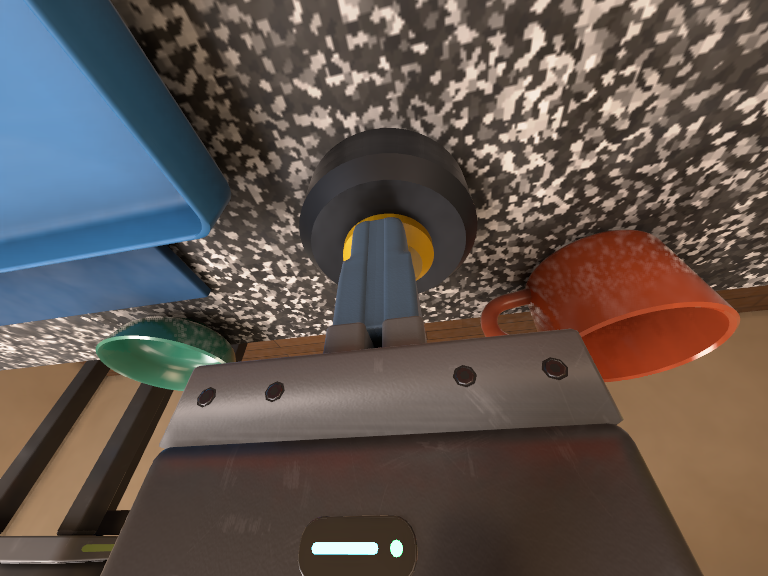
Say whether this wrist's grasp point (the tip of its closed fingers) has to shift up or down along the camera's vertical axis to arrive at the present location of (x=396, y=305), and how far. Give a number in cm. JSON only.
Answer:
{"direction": "down", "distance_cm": 2.1}

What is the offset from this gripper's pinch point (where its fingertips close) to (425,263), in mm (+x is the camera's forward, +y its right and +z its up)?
(7, 19, -4)

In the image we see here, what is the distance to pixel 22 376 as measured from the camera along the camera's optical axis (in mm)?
1655

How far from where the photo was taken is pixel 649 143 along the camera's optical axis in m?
0.14

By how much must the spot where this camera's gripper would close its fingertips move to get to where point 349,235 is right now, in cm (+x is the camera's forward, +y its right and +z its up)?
(0.2, -1.7, 0.8)

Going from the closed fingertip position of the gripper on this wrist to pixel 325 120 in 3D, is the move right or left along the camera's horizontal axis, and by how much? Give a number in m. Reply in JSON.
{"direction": "left", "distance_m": 0.027}

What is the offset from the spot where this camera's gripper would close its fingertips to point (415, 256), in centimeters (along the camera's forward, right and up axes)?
(0.1, 1.4, -0.1)

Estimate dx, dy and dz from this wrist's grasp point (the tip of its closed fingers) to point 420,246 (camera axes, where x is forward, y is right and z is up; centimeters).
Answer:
(0.0, 1.6, 0.3)

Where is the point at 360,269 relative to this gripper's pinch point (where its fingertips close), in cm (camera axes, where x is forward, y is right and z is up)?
(-3.3, -0.9, -0.9)

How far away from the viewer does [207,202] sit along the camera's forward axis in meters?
0.12

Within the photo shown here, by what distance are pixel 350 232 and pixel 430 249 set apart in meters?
0.04

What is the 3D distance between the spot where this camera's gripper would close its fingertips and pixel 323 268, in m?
0.04

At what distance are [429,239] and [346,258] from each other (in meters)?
0.04

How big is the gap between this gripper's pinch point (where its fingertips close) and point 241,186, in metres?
0.09

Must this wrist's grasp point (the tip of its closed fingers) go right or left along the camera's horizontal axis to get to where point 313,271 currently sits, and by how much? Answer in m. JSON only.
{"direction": "left", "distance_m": 0.051}

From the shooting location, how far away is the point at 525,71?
0.12m

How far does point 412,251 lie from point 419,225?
0.01 m

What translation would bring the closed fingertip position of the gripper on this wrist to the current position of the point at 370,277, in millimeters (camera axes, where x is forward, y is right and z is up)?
(-35, -5, -12)

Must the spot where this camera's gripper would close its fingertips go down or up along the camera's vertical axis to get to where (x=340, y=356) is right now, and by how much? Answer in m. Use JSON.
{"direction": "down", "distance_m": 0.032}

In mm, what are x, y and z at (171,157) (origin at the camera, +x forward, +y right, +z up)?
(107, -79, 48)
